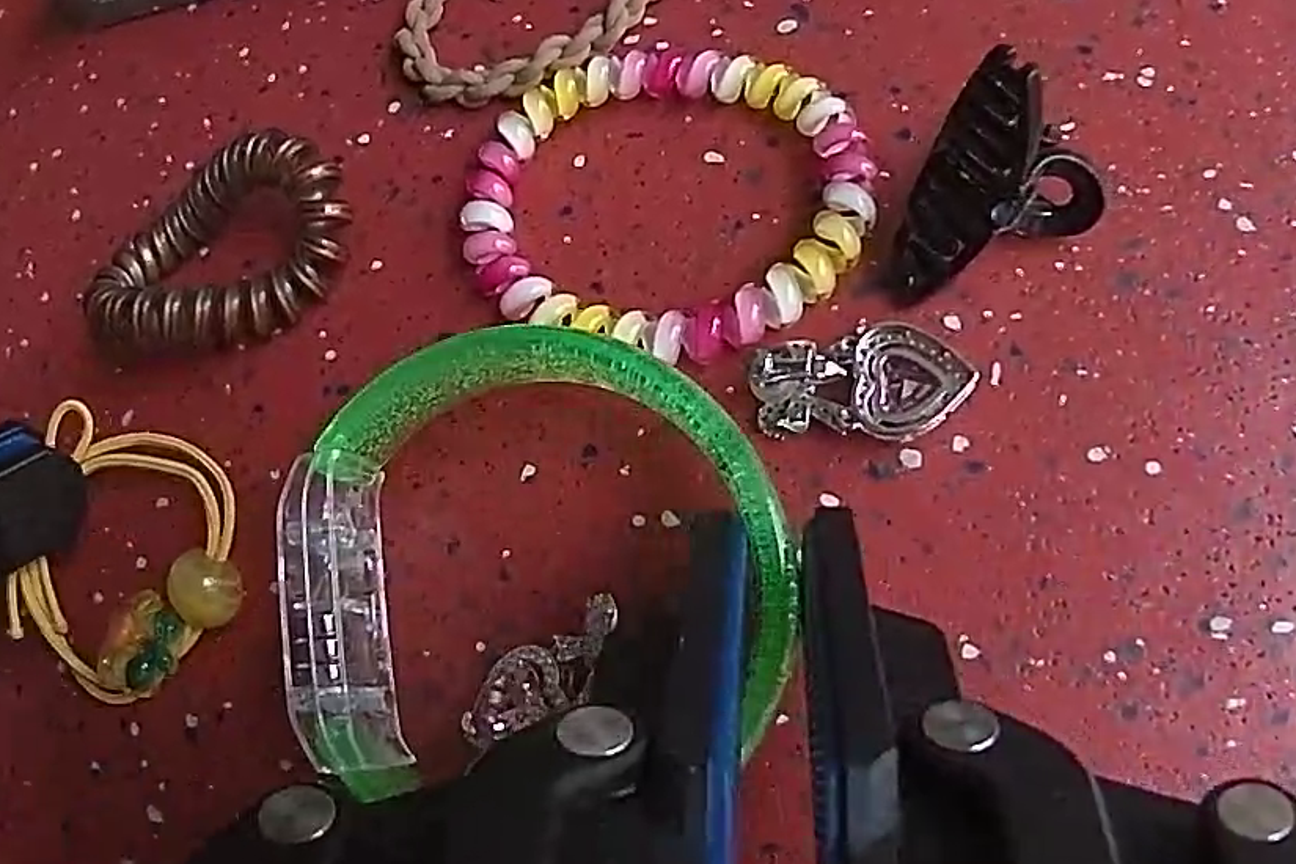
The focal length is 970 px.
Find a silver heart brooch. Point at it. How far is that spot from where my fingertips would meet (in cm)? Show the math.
Where the fingertips would meet: at (772, 567), depth ~ 12.9 cm
Silver heart brooch: at (871, 384), depth ~ 14.3 cm
Forward = object depth - fingertip depth = 14.3 - 12.9 = 1.4 cm
Right of the fingertips ~ 1.5 cm
Down from the fingertips ~ -2.4 cm
Distance = sqrt(forward**2 + right**2 + down**2) = sqrt(1.4**2 + 1.5**2 + (-2.4)**2) = 3.2 cm
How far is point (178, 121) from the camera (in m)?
0.196
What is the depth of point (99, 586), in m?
0.145
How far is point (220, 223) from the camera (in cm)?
17.3
